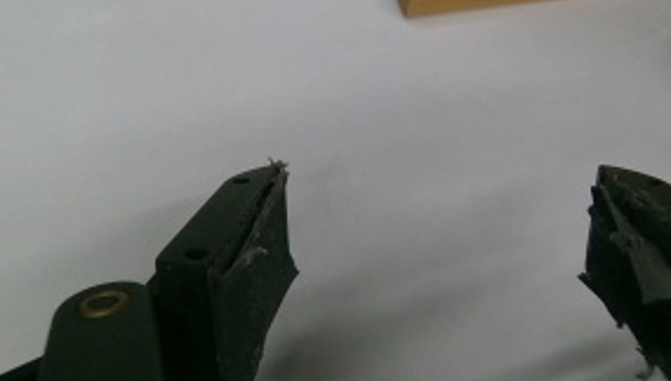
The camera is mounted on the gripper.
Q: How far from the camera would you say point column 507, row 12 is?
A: 17.1 cm
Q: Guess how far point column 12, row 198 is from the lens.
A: 13.5 cm
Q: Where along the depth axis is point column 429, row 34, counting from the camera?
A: 16.5 cm
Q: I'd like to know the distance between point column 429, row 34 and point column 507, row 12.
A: 3.2 cm
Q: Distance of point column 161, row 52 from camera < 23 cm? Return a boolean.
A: true
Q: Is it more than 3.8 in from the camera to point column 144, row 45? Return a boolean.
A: true
